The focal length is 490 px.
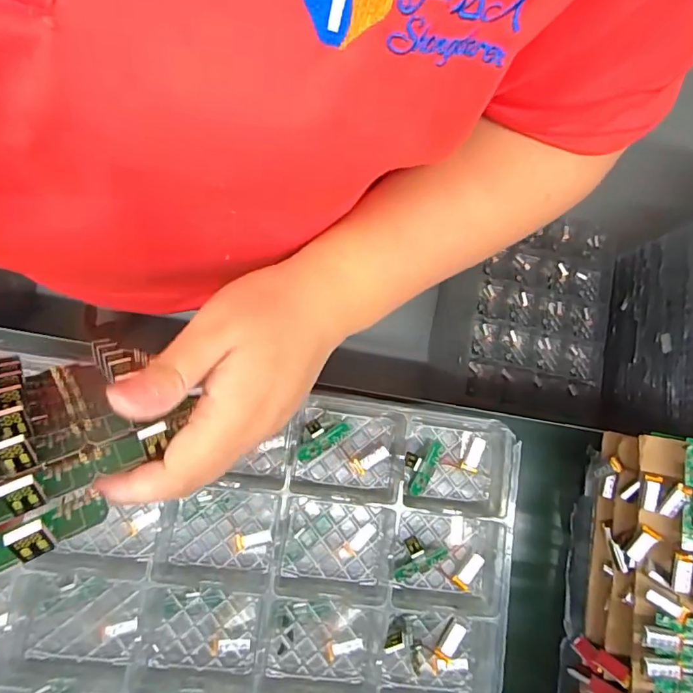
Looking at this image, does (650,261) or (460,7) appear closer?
(460,7)

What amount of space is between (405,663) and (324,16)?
1.454 feet

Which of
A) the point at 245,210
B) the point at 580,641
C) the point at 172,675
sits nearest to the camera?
the point at 245,210

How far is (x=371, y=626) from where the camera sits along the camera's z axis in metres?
0.40

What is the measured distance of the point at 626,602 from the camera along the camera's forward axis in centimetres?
42.1

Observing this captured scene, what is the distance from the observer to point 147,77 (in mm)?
150

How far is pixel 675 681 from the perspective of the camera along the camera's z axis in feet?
1.25

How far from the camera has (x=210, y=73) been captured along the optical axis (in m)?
0.15

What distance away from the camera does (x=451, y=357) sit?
1.06m

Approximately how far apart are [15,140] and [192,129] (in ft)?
0.20

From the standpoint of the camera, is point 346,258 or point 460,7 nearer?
point 460,7

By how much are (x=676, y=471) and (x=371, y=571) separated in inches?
10.97

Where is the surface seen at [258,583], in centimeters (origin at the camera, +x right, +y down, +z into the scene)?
(-7.1, 19.1, 39.7)

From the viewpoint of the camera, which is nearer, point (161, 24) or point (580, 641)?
point (161, 24)

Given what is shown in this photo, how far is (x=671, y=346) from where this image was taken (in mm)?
951

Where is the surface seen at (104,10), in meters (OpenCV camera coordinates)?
(-0.067, -0.093, 0.137)

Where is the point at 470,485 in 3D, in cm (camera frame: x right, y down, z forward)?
(10.9, 12.2, 42.6)

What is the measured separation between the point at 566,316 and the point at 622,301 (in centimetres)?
15.0

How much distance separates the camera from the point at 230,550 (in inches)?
15.79

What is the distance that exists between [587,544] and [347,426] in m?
0.28

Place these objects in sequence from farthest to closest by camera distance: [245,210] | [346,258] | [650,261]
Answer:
[650,261] → [346,258] → [245,210]

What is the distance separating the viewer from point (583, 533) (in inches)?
19.39

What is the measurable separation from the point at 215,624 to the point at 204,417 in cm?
27.0
